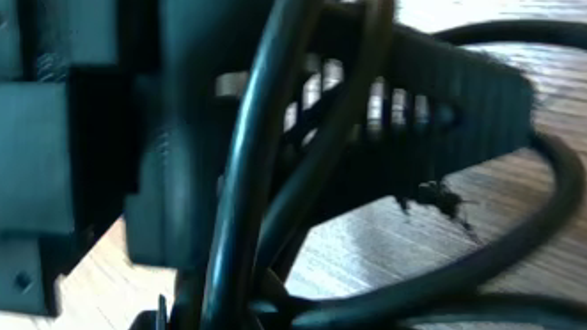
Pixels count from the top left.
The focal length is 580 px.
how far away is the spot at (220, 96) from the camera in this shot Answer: 11.0 cm
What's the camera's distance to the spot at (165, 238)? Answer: 11.7 cm
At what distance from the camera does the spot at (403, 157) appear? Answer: 12.4 cm
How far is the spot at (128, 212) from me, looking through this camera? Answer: 11.6 cm
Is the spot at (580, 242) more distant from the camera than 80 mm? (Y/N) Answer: Y
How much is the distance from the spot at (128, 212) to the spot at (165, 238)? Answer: 0.9 cm
